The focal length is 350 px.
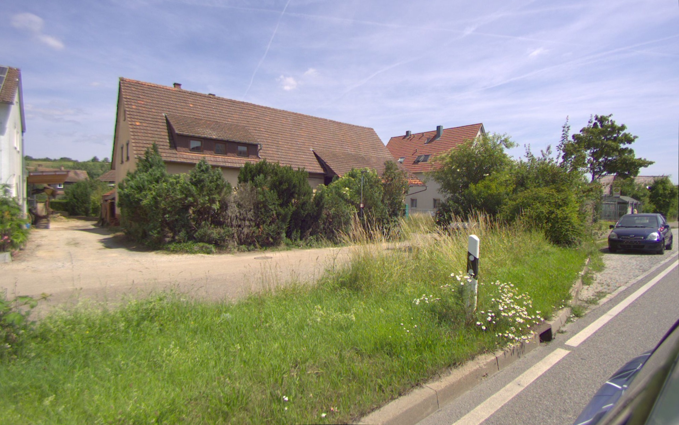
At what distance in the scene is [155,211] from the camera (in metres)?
15.1

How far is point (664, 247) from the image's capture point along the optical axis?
12.8 m

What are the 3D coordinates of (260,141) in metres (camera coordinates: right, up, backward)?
(-5.84, 5.05, -27.71)

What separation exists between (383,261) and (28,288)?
30.0 feet

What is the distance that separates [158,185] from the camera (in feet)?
50.5

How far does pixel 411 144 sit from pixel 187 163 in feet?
114

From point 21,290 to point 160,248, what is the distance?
656 centimetres

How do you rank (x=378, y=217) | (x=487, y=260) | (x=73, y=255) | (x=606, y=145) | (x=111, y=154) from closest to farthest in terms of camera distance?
1. (x=487, y=260)
2. (x=73, y=255)
3. (x=378, y=217)
4. (x=606, y=145)
5. (x=111, y=154)

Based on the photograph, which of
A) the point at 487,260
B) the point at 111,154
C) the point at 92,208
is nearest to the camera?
the point at 487,260

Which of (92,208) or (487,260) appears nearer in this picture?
(487,260)

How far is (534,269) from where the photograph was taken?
7503mm

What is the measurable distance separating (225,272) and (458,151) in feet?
39.4

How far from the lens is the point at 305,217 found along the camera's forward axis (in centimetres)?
1839

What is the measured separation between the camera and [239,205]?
1656 cm

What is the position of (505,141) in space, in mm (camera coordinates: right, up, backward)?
(7875, 2969, -16244)

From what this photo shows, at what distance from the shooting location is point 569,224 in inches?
450

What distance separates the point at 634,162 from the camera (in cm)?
2379

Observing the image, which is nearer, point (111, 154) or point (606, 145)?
point (606, 145)

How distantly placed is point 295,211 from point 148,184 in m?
6.89

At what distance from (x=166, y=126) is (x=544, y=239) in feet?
74.8

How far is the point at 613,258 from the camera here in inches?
466

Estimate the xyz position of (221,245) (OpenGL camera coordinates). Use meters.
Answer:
(-5.05, -1.59, -15.60)

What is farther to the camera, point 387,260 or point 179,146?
point 179,146
